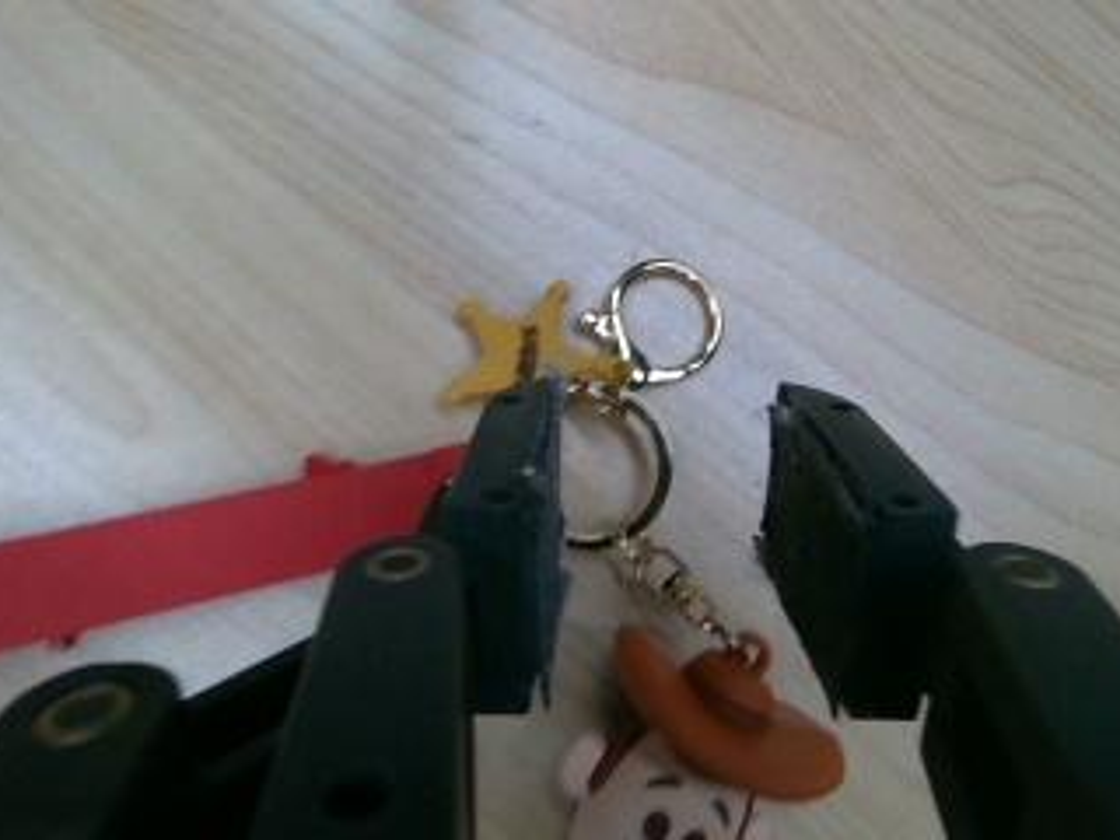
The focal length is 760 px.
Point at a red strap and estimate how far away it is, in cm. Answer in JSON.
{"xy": [127, 561], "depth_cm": 11.6}
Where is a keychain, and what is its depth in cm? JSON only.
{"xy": [635, 474], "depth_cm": 14.3}
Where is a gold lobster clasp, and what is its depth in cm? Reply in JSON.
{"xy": [659, 323], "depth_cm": 14.7}
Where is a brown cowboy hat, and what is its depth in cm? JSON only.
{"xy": [729, 701], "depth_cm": 11.6}
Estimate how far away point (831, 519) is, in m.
0.082
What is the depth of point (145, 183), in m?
0.132
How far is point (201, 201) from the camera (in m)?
0.134
